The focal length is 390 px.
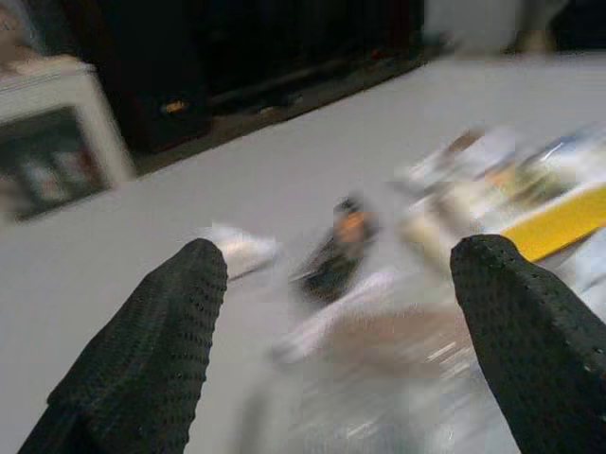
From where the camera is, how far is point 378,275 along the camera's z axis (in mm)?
326

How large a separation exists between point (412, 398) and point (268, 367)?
3.73 inches

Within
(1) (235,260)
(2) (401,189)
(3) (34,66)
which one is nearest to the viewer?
(1) (235,260)

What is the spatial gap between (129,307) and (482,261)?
0.247 ft

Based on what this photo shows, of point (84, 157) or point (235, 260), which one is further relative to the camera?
point (84, 157)

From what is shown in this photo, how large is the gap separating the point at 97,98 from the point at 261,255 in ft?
2.607

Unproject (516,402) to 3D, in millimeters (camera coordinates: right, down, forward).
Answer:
(40, 34, 73)

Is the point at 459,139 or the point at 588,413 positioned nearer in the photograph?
the point at 588,413

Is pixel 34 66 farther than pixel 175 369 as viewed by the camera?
Yes

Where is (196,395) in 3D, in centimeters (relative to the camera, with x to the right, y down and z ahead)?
(-2.2, 3.3, 7.6)

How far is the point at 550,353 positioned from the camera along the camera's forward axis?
6.4 centimetres

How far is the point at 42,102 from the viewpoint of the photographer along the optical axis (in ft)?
2.774

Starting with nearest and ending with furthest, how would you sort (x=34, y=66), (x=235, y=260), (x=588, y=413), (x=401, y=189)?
1. (x=588, y=413)
2. (x=235, y=260)
3. (x=401, y=189)
4. (x=34, y=66)

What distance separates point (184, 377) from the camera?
0.231 feet

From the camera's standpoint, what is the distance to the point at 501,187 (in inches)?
12.85

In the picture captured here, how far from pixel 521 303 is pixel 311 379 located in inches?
7.73

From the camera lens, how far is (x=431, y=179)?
0.429 meters

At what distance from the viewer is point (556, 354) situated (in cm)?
6.2

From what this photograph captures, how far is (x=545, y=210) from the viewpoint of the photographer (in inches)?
11.62

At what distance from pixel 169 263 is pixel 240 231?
33.6 centimetres

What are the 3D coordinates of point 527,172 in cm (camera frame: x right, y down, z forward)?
(18.8, -4.6, 32.6)

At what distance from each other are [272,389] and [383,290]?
117 mm

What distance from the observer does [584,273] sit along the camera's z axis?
0.845 ft
